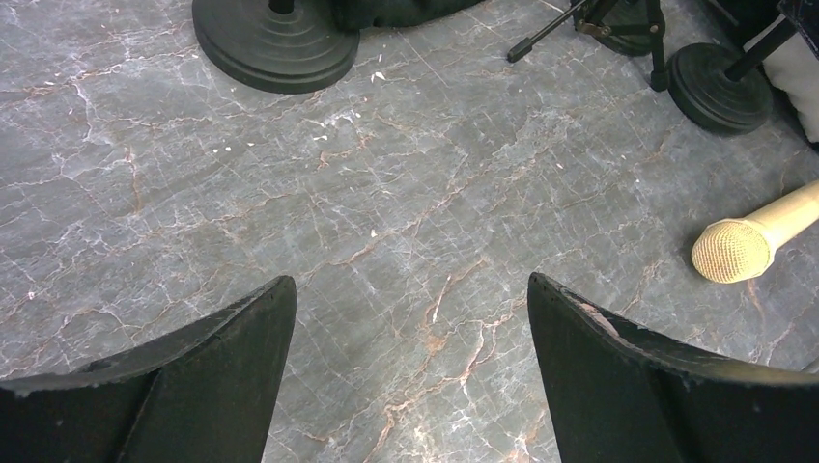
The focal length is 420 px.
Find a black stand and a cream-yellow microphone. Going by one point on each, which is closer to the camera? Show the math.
Black stand: pixel (274, 42), depth ≈ 27.3 cm
Cream-yellow microphone: pixel (738, 245), depth ≈ 30.7 cm
Compare the depths: 27.3 < 30.7
Closer: black stand
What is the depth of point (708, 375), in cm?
6.3
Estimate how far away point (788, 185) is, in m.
0.428
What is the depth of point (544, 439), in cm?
25.2
